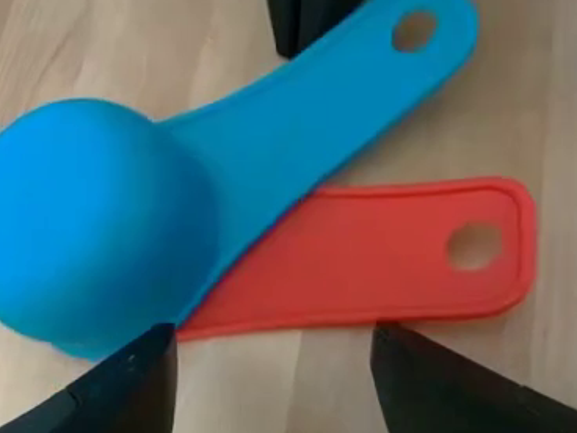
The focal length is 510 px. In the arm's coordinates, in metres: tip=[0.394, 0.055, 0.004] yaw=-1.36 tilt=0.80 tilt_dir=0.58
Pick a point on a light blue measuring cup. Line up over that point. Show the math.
Light blue measuring cup: pixel (87, 220)
Where the gripper would land: (292, 365)
Offset right in the image ≈ -0.034 m
Offset up in the image ≈ 0.027 m
Image right, in the arm's axes = (cos(yaw), sin(yaw)) = (cos(-1.36), sin(-1.36)) = (0.209, -0.978)
Image up, in the arm's axes = (-sin(yaw), cos(yaw)) = (0.978, 0.209)
Move = offset right × image right + offset up × image up = -0.034 × (0.209, -0.978) + 0.027 × (0.978, 0.209) = (0.019, 0.039) m
Target = tip + move = (0.394, 0.055) + (0.019, 0.039) = (0.413, 0.094) m
Distance to move = √(0.019² + 0.039²) = 0.043 m
Lined up before moving (within 0.02 m)? 0.043 ≥ 0.02, so no
